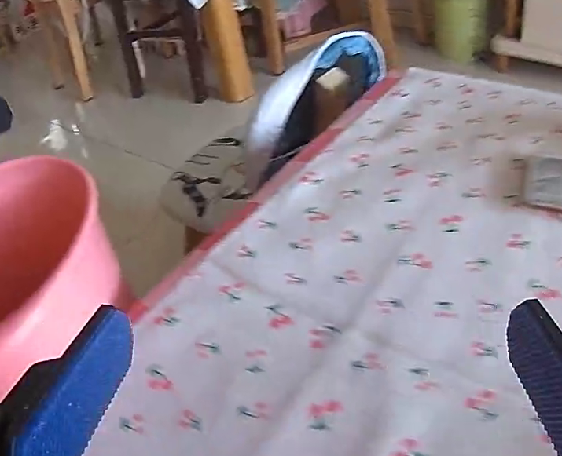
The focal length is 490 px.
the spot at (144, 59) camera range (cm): 198
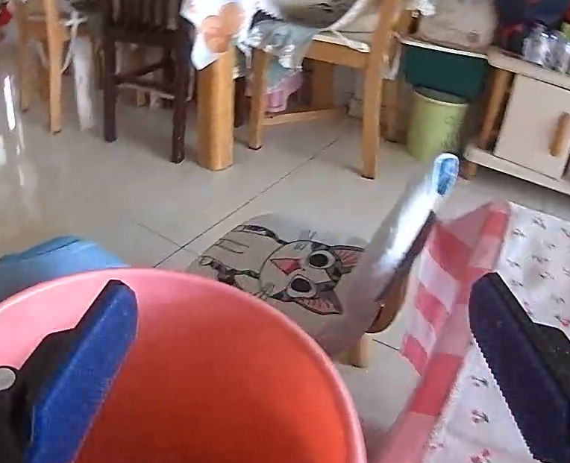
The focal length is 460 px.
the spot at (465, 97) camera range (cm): 141
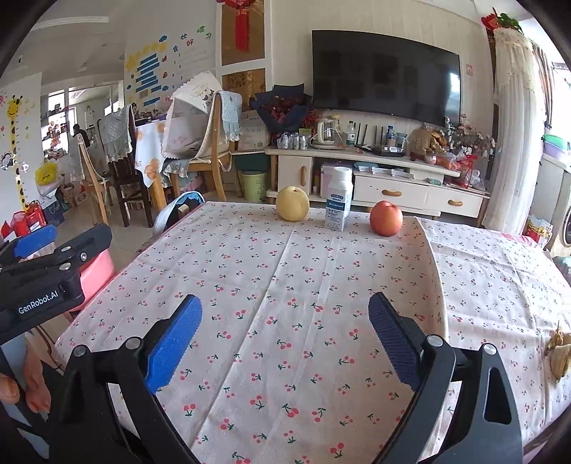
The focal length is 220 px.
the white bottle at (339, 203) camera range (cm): 45
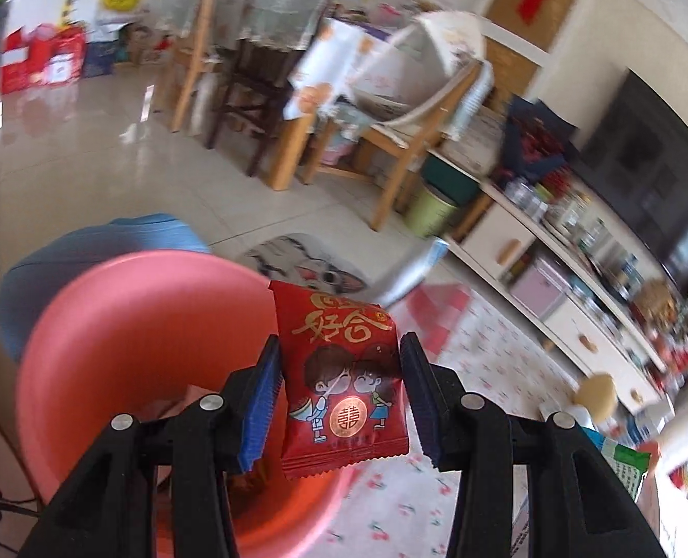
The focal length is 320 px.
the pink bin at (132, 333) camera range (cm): 21
